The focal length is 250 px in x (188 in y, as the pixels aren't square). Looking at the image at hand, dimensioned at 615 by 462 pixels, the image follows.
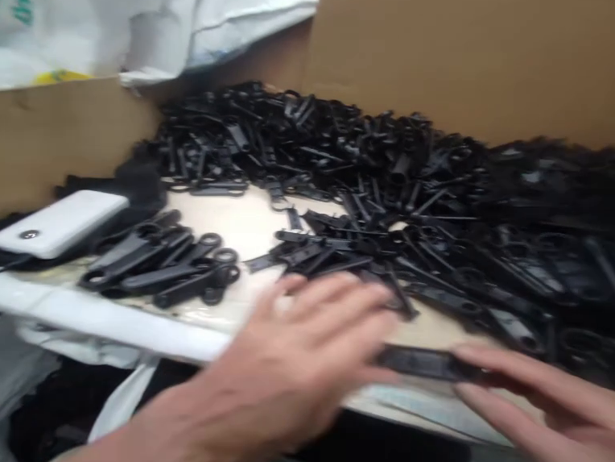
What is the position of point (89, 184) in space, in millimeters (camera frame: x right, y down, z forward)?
(-345, -97, 364)

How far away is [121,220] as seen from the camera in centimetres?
29.8

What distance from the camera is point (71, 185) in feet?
1.122

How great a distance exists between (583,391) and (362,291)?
123mm

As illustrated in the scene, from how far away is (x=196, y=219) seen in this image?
365 millimetres

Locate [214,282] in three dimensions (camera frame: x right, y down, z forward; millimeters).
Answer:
(-104, 75, 264)

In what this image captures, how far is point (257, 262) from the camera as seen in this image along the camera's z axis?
31.5 centimetres

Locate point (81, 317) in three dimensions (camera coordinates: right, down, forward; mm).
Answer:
(-200, 101, 196)

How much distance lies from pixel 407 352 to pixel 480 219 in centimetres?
33.1

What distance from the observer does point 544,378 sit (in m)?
0.149

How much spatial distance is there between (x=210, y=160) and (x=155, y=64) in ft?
0.696

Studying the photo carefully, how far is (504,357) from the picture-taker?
0.527 ft

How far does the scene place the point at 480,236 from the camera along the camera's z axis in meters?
0.359

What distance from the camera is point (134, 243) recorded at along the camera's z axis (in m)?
0.259

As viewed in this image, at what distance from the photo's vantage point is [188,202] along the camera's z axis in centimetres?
40.0
